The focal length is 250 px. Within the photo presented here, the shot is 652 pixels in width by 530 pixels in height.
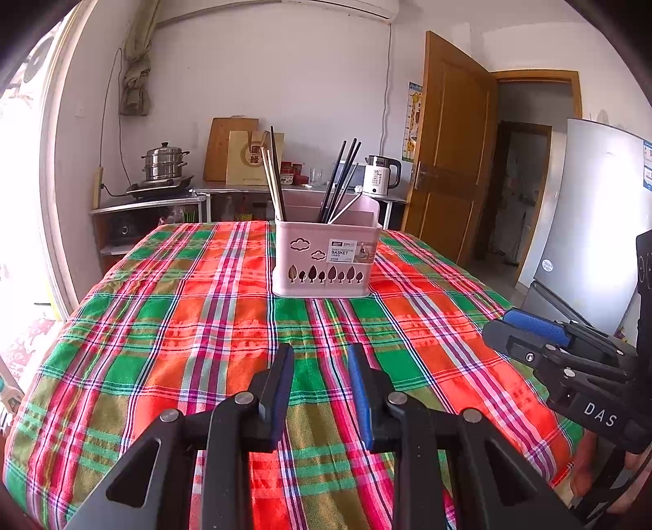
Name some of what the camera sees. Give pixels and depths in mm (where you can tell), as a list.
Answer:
- plaid tablecloth (204,326): 271 mm
- counter (163,204): 1026 mm
- pink utensil basket (326,261): 344 mm
- pale utensil handle (347,206)
- fridge (591,224)
- steel steamer pot (165,163): 1063 mm

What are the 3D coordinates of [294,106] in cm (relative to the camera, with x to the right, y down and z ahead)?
(-19.1, -118.8, 135.0)

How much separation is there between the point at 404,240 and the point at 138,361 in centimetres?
66.2

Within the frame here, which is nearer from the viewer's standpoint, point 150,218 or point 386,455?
point 386,455

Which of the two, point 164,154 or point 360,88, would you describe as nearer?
point 164,154

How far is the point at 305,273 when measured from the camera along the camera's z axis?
1.143 ft

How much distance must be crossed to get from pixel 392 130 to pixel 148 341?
193.9 cm

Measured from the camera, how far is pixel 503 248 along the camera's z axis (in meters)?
3.084

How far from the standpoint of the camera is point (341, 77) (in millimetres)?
1291

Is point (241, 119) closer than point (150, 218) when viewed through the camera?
No

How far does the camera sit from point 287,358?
10.6 cm

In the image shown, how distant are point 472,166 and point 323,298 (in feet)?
5.716

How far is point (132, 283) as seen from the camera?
320 millimetres

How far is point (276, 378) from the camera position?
89mm

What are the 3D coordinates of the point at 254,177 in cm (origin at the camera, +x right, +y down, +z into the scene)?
(-39.0, -61.0, 128.9)

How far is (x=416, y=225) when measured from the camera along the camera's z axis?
1.496 m

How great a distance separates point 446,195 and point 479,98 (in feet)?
2.828

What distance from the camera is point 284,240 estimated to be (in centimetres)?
31.9
